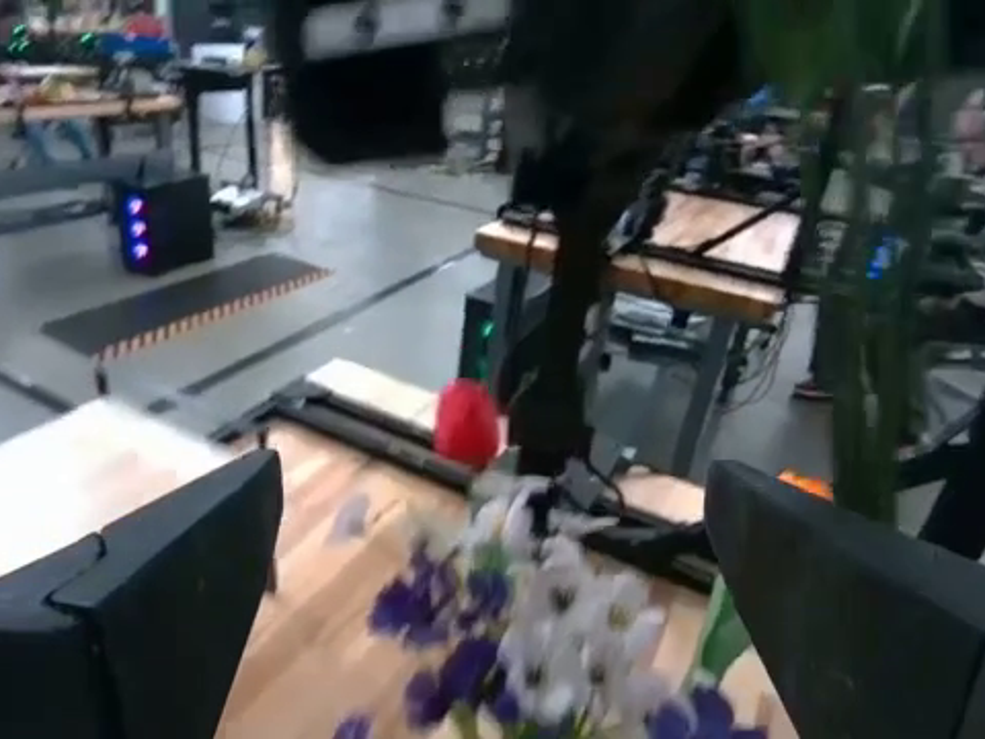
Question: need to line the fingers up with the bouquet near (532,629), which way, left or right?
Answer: right

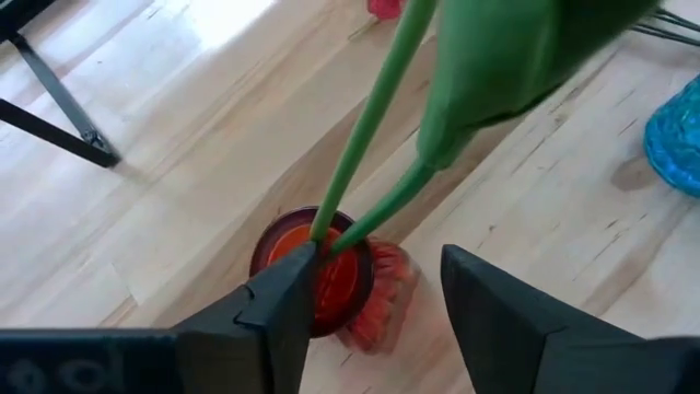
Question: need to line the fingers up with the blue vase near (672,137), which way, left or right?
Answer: right

